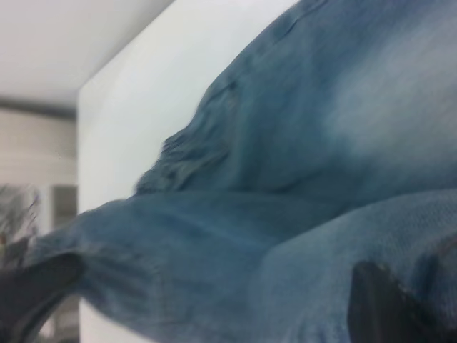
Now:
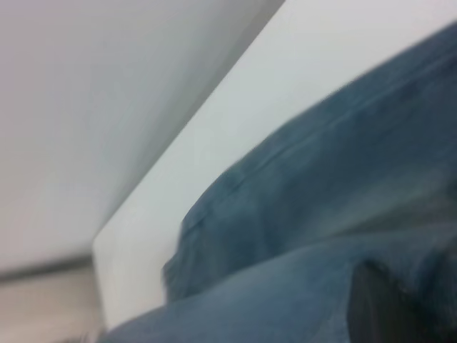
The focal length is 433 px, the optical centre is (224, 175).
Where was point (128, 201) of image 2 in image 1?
[131, 43]
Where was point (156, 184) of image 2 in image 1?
[172, 19]
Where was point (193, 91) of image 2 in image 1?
out of view
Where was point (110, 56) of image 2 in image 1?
out of view
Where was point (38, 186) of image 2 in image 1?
out of view
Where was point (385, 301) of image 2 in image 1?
on the gripper
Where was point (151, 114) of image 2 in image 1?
out of view
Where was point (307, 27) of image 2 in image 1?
out of view
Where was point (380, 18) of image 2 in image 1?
out of view
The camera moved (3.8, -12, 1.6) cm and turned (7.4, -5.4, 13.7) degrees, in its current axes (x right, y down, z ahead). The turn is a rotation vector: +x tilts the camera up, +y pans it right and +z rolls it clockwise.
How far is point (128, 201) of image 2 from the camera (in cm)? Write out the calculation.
Match in image 1: (131, 43)
Lens distortion: small
Without the rotation = (131, 43) rotated by (-7.4, 5.4, -13.7) degrees = (154, 123)
Disparity in y = 123 − 201 = -78 px
Pixels from centre = 123 − 175 = -52 px
Depth = (focal length × move down − pixels from centre × move ahead) ÷ disparity = (433 × (-12) − (-52) × 1.6) ÷ (-78) = (-5196 − (-83.2)) ÷ (-78) = -5112.8 ÷ (-78) = 65.5 cm
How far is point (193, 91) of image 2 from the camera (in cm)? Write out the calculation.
Match in image 1: out of view, so can't triangulate
Estimated depth ≈ 45.9 cm
